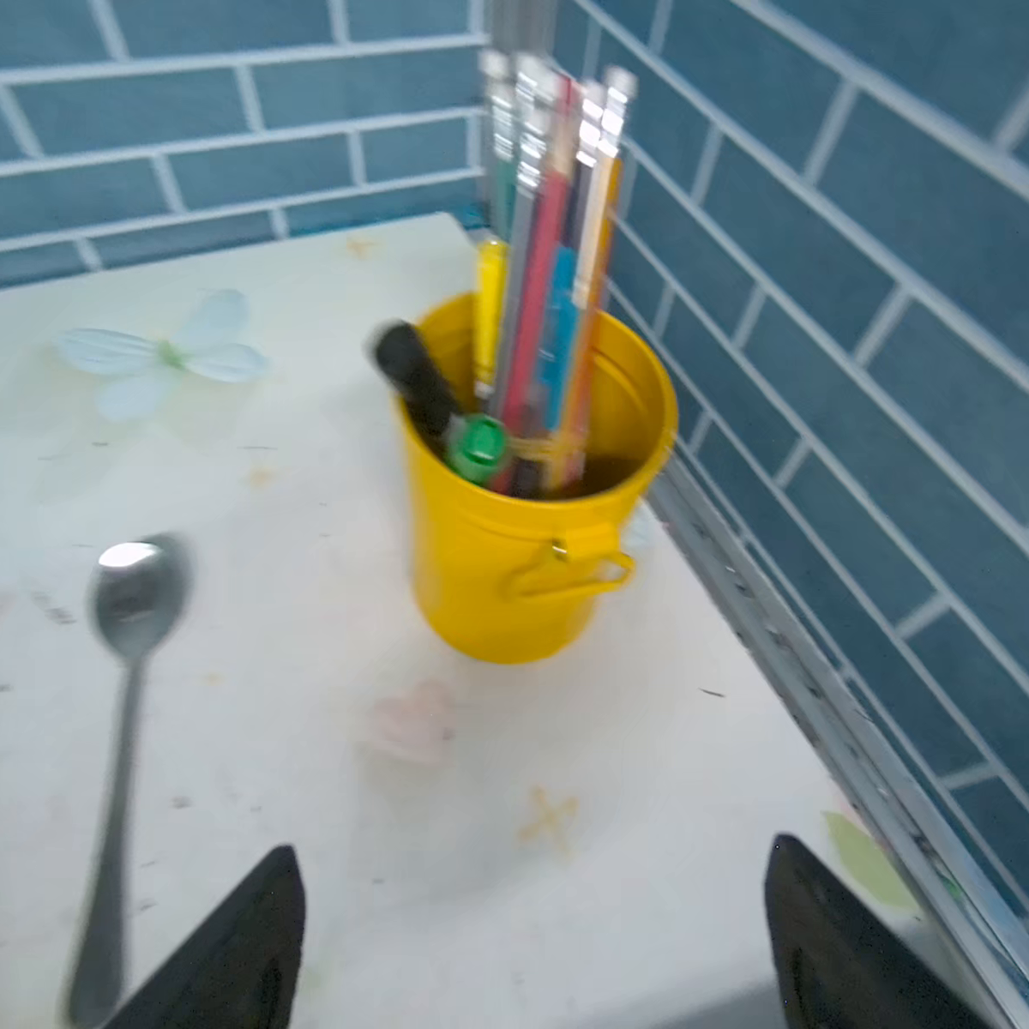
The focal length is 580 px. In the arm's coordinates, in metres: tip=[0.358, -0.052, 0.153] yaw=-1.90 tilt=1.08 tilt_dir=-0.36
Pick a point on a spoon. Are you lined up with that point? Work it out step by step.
Spoon: pixel (142, 580)
Going straight down, the gripper lands at: (493, 928)
Gap right in the image ≈ -0.158 m
Gap up in the image ≈ 0.122 m
Image right, in the arm's axes = (cos(yaw), sin(yaw)) = (cos(-1.90), sin(-1.90)) = (-0.323, -0.946)
Image up, in the arm's axes = (-sin(yaw), cos(yaw)) = (0.946, -0.323)
Move = gap right × image right + gap up × image up = -0.158 × (-0.323, -0.946) + 0.122 × (0.946, -0.323) = (0.166, 0.110) m
Goal = tip + move = (0.358, -0.052) + (0.166, 0.110) = (0.524, 0.058) m
Distance to move = √(0.166² + 0.110²) = 0.199 m
Lined up (within 0.02 m)? 0.199 ≥ 0.02, so no
